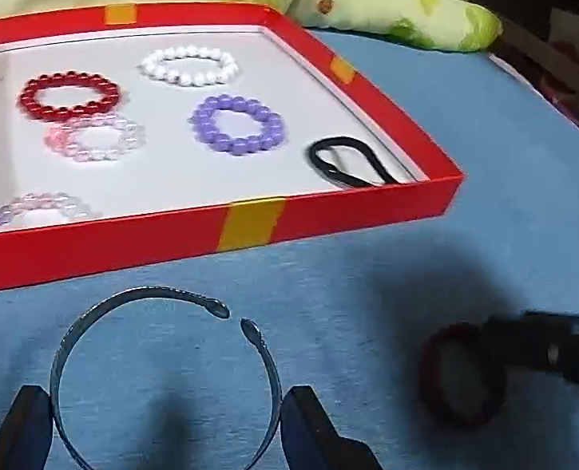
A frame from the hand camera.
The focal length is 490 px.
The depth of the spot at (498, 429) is 19 cm.
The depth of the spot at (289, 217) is 22 cm.
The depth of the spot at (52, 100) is 28 cm.
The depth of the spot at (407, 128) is 31 cm.
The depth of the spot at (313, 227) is 24 cm.
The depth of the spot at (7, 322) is 16 cm.
